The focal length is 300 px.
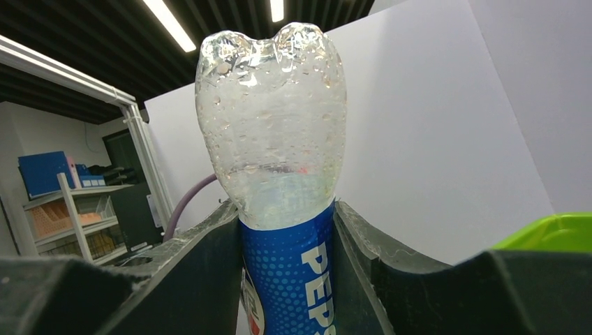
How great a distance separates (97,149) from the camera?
4.103m

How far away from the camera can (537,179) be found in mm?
857

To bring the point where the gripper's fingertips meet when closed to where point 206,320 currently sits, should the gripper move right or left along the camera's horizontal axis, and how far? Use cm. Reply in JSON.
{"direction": "left", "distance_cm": 2.0}

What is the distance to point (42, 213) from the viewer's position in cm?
262.2

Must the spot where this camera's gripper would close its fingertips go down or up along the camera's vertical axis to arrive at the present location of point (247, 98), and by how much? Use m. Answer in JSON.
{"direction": "up", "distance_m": 0.039}

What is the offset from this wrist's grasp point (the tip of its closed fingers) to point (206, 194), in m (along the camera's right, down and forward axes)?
(-0.244, 0.059, 0.713)

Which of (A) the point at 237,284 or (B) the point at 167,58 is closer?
(A) the point at 237,284

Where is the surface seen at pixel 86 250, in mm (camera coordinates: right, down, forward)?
(-1717, 690, 2487)

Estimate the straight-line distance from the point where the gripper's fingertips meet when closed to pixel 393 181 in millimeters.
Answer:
767

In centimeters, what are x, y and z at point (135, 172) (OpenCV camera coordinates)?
(-204.9, 6.4, 390.9)

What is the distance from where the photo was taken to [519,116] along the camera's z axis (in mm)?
855

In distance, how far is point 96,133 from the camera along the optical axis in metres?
4.203

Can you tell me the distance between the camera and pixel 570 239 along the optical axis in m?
0.432

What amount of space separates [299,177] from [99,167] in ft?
12.865

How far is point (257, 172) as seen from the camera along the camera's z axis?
0.098 meters

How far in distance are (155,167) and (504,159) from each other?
3.260ft

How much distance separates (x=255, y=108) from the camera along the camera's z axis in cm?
9.1

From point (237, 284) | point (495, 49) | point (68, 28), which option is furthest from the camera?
point (68, 28)

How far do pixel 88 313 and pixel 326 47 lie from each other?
3.41 inches

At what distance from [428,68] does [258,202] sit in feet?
2.982

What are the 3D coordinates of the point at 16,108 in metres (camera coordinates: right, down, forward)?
(-2.942, -0.622, 3.174)

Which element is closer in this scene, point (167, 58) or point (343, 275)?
point (343, 275)

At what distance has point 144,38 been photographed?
2.882 metres

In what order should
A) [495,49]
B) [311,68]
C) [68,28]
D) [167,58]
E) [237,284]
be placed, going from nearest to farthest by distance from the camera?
[311,68] < [237,284] < [495,49] < [68,28] < [167,58]

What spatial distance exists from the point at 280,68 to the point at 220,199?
0.805m

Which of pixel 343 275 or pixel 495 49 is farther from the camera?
pixel 495 49

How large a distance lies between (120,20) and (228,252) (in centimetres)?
312.1
